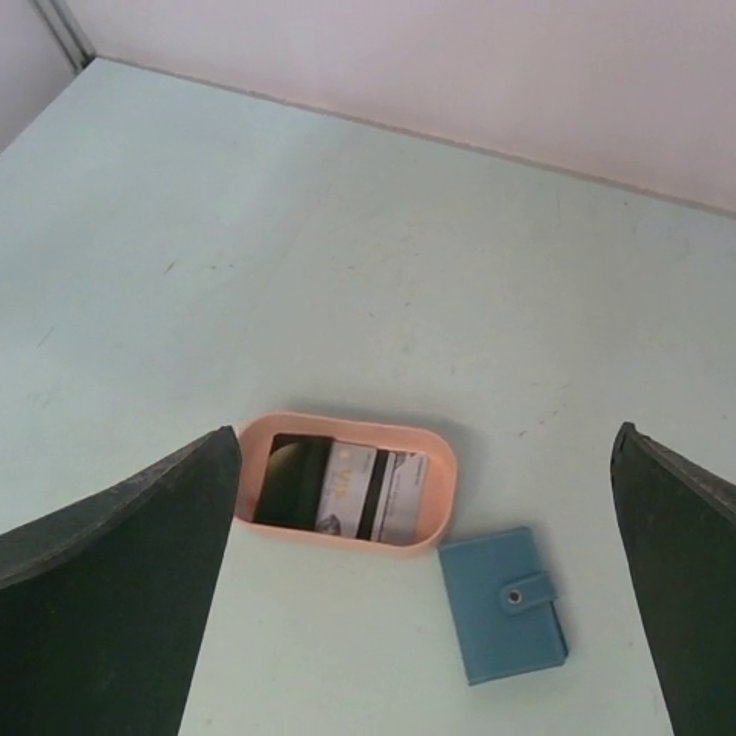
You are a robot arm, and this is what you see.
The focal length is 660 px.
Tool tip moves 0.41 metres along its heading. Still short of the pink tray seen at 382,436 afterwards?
no
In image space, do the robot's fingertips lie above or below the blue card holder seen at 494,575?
above
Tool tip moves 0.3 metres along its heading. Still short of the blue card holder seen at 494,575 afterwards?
no
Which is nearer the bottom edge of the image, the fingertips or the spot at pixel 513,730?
the spot at pixel 513,730
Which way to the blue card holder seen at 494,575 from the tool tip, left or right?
right
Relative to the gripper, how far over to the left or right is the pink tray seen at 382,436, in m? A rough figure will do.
left 0.04 metres
